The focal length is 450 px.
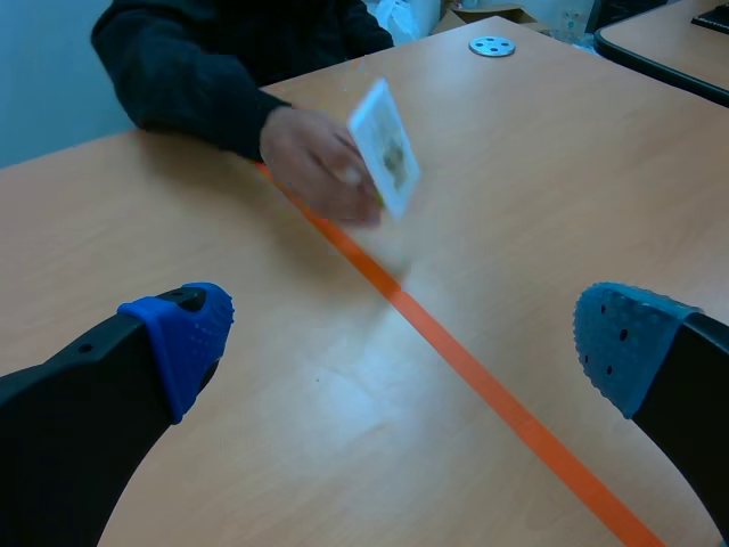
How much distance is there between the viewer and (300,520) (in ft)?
0.919

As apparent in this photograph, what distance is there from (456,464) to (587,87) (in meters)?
0.573

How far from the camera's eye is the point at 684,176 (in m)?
0.505

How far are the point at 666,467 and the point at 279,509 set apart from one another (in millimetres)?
259

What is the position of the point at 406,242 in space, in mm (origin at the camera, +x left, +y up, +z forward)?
(-36, 38, 429)

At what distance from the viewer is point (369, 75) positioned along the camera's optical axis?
2.120 feet

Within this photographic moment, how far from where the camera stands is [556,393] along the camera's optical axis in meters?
0.333

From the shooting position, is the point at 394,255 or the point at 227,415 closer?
the point at 227,415

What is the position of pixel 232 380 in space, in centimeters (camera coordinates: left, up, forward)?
(10.3, -7.4, 33.9)

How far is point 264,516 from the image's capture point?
0.922ft

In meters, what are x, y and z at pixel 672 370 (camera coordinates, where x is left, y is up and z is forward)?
(-0.053, -0.016, 0.077)

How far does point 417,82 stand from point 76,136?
0.792 m

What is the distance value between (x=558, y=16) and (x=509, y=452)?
2136 mm

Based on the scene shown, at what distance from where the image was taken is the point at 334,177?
0.362 m

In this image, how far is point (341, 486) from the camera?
11.55 inches

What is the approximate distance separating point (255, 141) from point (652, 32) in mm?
770

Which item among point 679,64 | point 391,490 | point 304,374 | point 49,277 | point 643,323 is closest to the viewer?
point 643,323

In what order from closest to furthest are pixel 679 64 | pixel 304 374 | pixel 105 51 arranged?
pixel 304 374
pixel 105 51
pixel 679 64

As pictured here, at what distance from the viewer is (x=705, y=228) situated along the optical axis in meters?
0.451

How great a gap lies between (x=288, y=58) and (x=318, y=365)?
1.863ft

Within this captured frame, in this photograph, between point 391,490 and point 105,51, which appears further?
point 105,51

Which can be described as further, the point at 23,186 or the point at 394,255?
the point at 23,186

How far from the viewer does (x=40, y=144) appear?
94.3 cm
